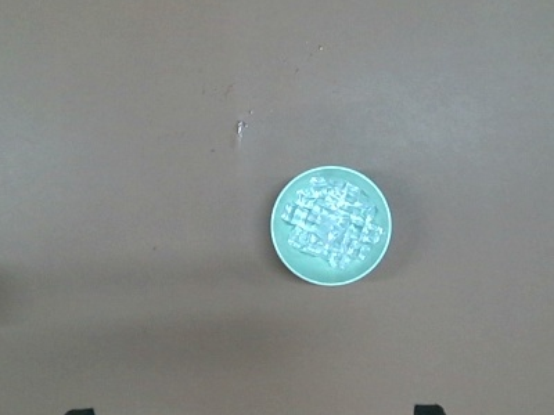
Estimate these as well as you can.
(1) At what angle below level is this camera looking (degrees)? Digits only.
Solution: 84
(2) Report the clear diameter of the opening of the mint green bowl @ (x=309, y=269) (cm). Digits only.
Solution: 13
